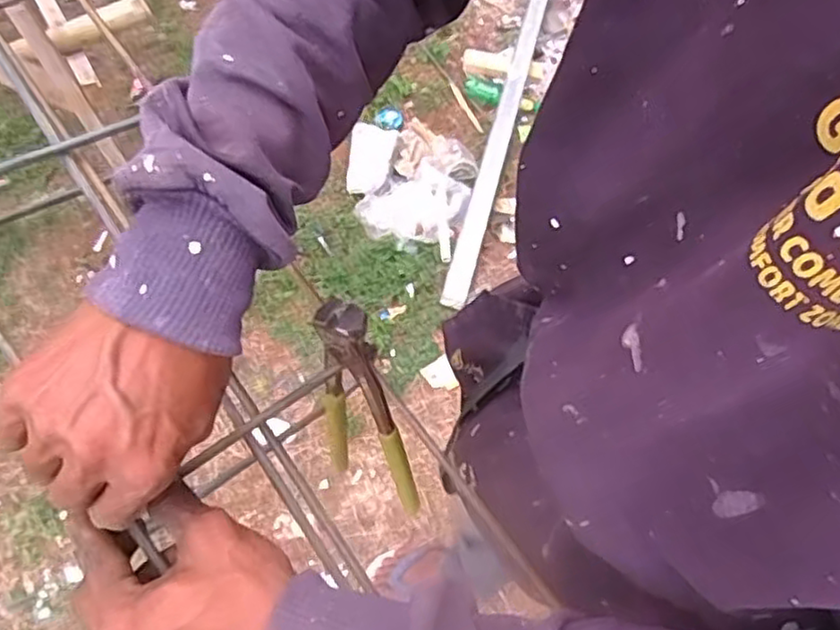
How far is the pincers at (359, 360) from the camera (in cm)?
45.3
